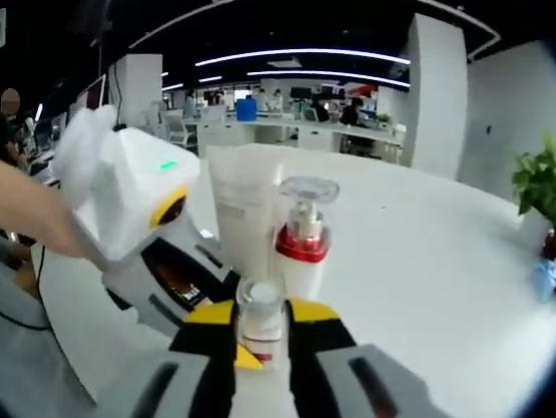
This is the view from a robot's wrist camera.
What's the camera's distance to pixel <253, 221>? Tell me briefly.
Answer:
The depth is 15.1 cm.
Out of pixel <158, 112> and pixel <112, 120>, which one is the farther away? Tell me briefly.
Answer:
pixel <158, 112>
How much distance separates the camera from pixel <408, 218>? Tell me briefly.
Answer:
It's about 44.3 cm away.
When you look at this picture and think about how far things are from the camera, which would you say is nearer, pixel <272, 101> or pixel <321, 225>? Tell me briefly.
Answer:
The nearer one is pixel <321, 225>.
